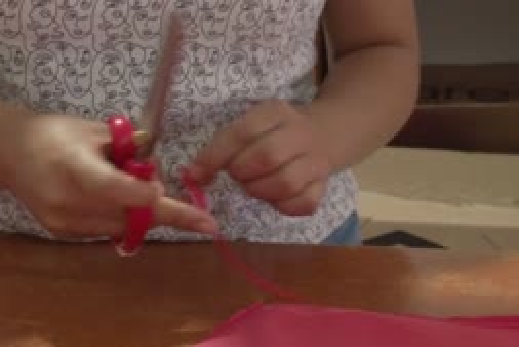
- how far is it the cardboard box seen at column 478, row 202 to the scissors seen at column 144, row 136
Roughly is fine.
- I get 4 ft.
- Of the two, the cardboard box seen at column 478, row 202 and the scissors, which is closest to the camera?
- The scissors is in front.
